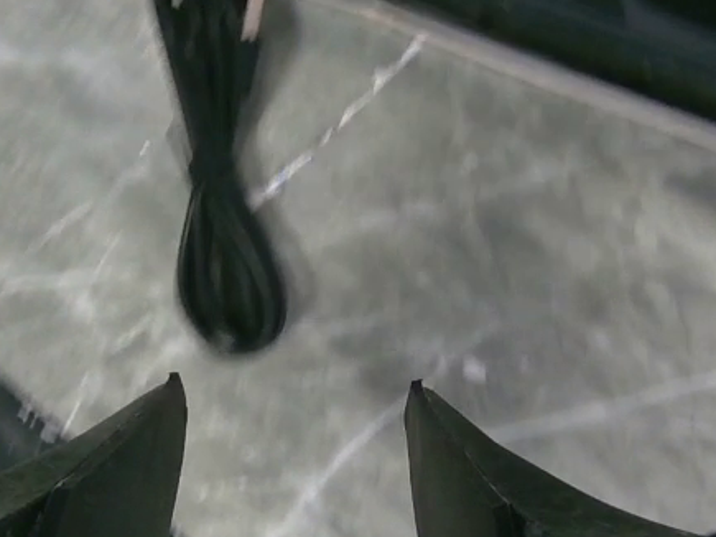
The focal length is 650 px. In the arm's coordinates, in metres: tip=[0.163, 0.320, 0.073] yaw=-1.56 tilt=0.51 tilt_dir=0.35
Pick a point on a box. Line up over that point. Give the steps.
Box: at (568, 14)
Going straight down, the gripper lands at: (337, 306)
Offset right in the picture: about 0.050 m
Offset up in the picture: about 0.080 m
Picture right, in the arm's axes = (cos(yaw), sin(yaw)) = (cos(-1.56), sin(-1.56)) = (0.011, -1.000)
Picture up, in the arm's axes = (-sin(yaw), cos(yaw)) = (1.000, 0.011)
Move = offset right * picture right + offset up * picture up = 0.050 * (0.011, -1.000) + 0.080 * (1.000, 0.011) = (0.081, -0.049) m
New position = tip + move = (0.163, 0.320) + (0.081, -0.049) = (0.244, 0.271) m
Length of the move = sqrt(0.081^2 + (-0.049)^2) = 0.095 m
Lined up to begin with (within 0.02 m)? 0.095 >= 0.02, so no
